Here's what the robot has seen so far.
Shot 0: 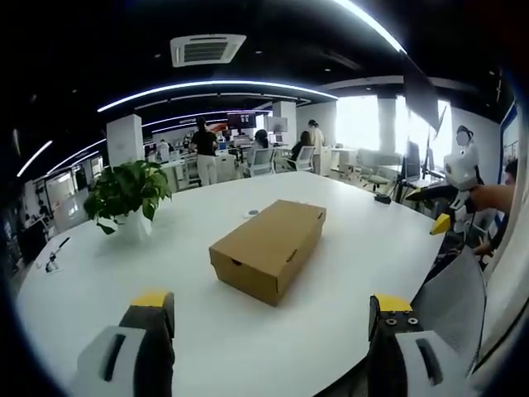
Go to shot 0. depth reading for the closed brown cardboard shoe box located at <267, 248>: 1 foot
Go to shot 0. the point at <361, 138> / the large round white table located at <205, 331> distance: 17 feet
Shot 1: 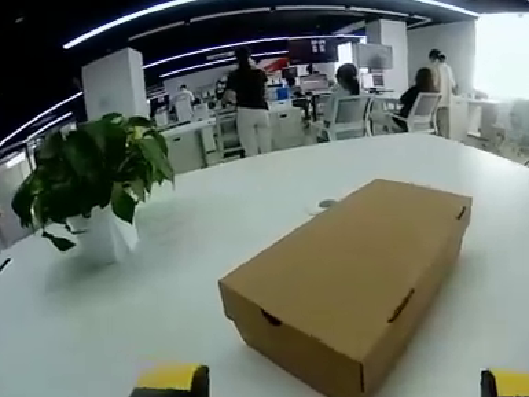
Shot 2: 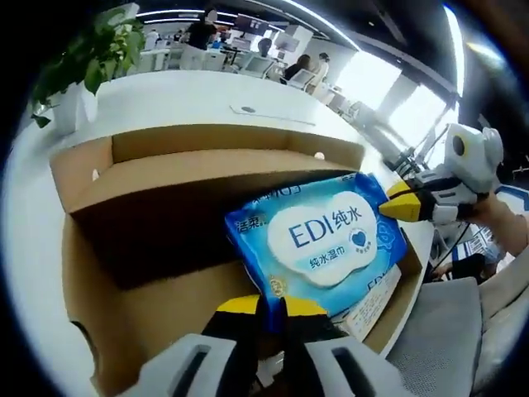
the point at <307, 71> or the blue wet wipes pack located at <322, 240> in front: the blue wet wipes pack located at <322, 240>
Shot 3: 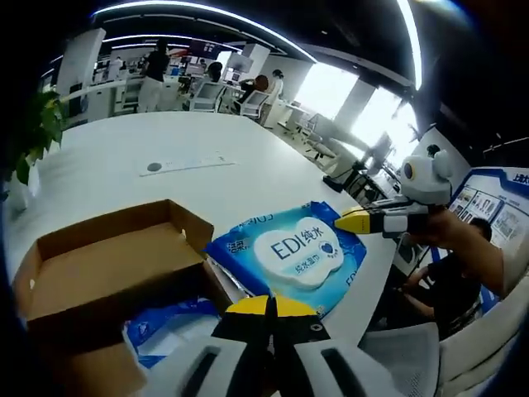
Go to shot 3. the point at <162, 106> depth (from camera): 6 feet
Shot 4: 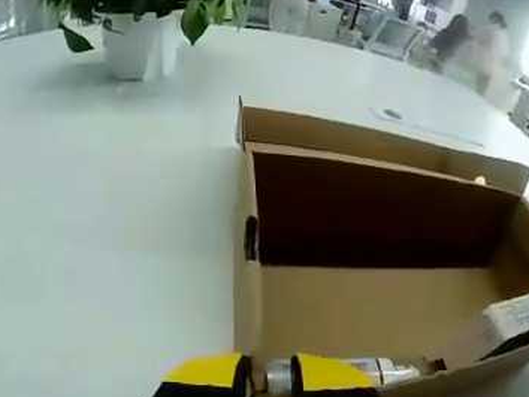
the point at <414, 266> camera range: 1 foot
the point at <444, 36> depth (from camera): 8 feet
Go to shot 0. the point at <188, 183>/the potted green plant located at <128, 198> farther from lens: the point at <188, 183>
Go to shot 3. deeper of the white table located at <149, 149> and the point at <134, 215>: the white table located at <149, 149>
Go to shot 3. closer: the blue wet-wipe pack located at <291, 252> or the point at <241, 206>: the blue wet-wipe pack located at <291, 252>
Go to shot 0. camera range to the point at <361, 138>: 13 feet
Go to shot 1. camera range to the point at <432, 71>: 8 feet
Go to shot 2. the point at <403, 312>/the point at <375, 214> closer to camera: the point at <403, 312>
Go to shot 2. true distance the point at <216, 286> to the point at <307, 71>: 10 feet
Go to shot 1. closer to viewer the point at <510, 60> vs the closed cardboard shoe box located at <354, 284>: the closed cardboard shoe box located at <354, 284>
